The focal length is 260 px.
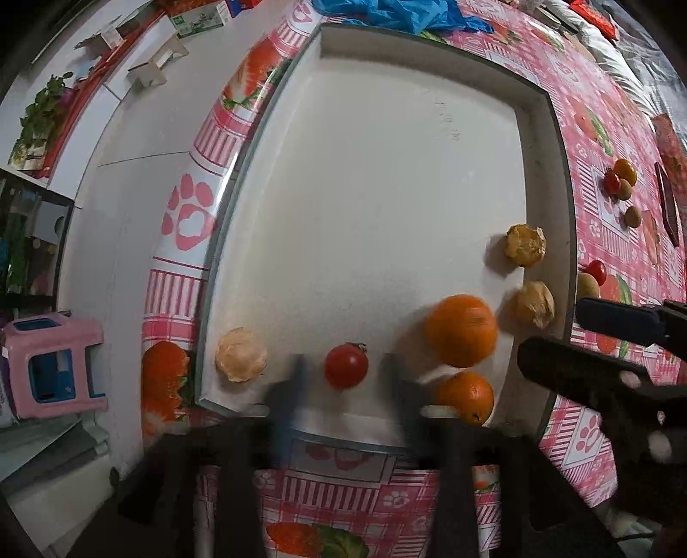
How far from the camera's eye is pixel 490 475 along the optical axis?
14.9 centimetres

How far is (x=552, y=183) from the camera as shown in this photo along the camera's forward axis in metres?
0.147

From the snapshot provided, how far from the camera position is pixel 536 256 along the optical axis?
13.1cm

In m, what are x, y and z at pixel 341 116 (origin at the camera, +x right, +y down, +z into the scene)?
(-0.003, -0.127, 0.160)

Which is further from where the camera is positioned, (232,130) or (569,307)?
(232,130)

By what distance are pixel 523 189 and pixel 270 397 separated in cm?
21.2

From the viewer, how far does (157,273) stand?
0.394 feet

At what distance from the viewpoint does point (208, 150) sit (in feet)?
0.434

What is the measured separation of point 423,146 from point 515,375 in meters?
0.172

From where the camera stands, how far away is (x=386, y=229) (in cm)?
15.5

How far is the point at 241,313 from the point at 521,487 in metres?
0.156

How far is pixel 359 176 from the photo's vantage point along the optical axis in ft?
0.515

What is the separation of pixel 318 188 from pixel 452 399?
14.7cm

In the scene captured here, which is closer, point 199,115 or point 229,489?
point 229,489

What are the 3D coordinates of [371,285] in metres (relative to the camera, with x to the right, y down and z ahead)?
(0.015, -0.004, 0.153)

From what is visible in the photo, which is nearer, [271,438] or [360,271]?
[271,438]

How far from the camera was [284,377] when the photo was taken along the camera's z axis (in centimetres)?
15.0

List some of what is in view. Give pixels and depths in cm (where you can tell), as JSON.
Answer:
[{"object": "white tray", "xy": [365, 193], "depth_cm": 15.6}, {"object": "pink stool", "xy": [51, 365]}, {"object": "cherry tomato", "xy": [345, 365], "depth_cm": 12.2}]
